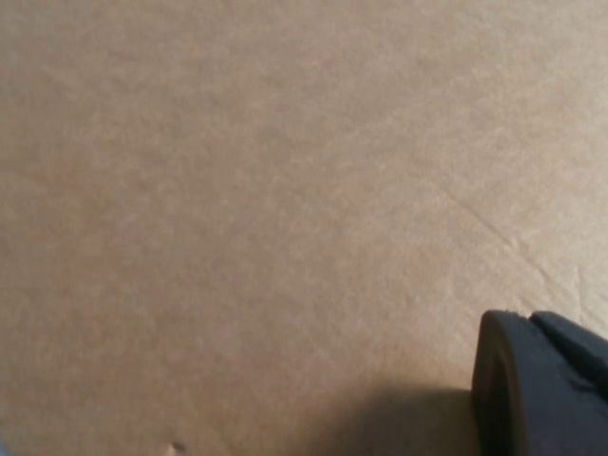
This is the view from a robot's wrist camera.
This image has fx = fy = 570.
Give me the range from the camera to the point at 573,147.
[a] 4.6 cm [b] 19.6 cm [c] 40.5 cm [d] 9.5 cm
b
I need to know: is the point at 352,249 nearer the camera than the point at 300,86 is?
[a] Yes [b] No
a
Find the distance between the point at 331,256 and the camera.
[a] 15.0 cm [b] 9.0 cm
a
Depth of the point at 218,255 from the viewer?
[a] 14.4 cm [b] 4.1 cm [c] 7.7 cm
a
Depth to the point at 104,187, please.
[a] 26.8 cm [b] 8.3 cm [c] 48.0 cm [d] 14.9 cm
d
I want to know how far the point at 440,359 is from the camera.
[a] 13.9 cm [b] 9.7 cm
a
